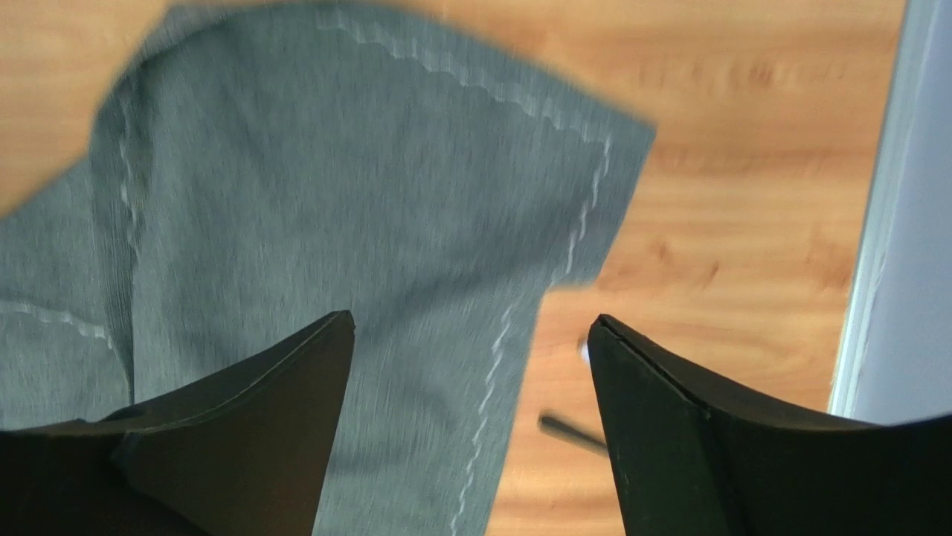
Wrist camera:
<question>How big is the gap between the gripper tips and the cloth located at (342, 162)?
(1) 17.2 cm
(2) 6.6 cm
(3) 10.6 cm</question>
<answer>(1) 17.2 cm</answer>
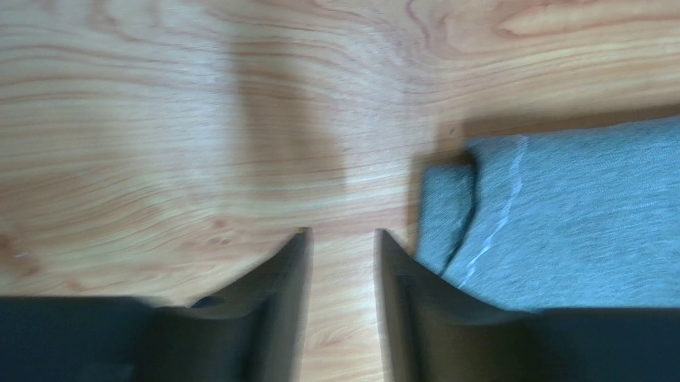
<question>How big is the gap between the gripper tips and the garment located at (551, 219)?
(1) 3.0 cm
(2) 6.3 cm
(3) 13.0 cm</question>
<answer>(3) 13.0 cm</answer>
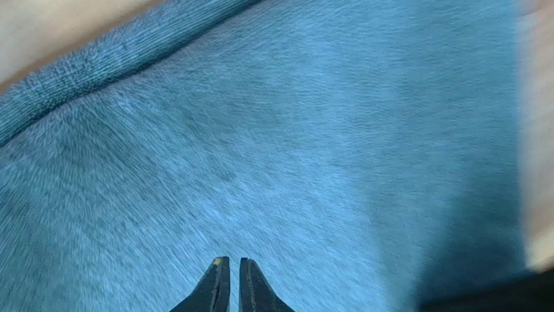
<question>How big is the gap between the gripper tips and the cloth located at (276, 127)?
(1) 4.3 cm
(2) 6.1 cm
(3) 3.1 cm
(4) 8.5 cm</question>
<answer>(2) 6.1 cm</answer>
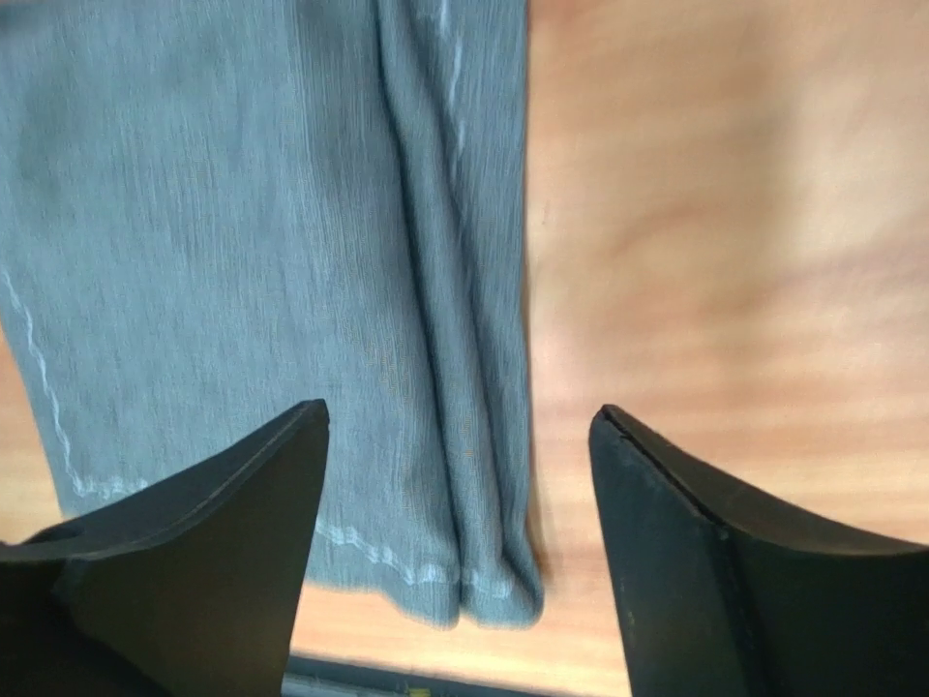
<question>How big is the gap between the gripper tips and the garment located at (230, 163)?
(1) 15.1 cm
(2) 7.6 cm</question>
<answer>(1) 15.1 cm</answer>
